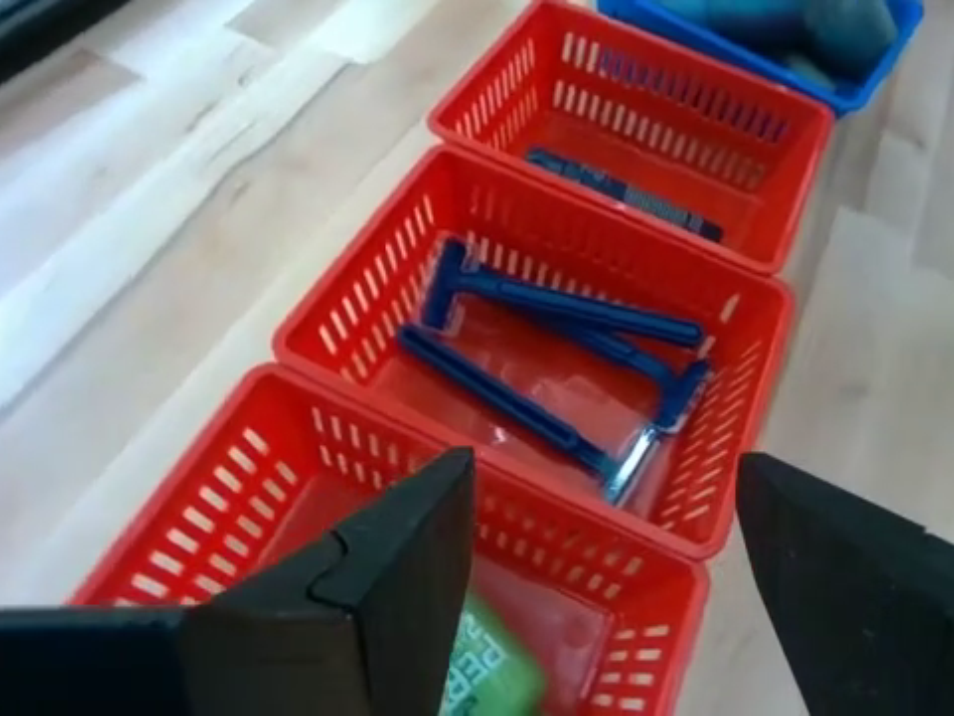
Q1. hmm, the blue basket at (837, 100)... left of my hand or right?
[A] right
[B] left
A1. [A] right

Q2. how far is the blue basket at (837, 100) off the gripper line vertically in the hand cam
[A] up 69 millimeters
[B] down 69 millimeters
A2. [A] up 69 millimeters

Q3. How far away is the red basket at (587, 90) from the hand's fingertips?
[A] 274 millimeters
[B] 515 millimeters
A3. [A] 274 millimeters

Q4. The blue basket at (837, 100) — how far ahead of the fingertips along the approach axis?
[A] 63 millimeters
[B] 417 millimeters
[C] 119 millimeters
[D] 223 millimeters
A4. [D] 223 millimeters

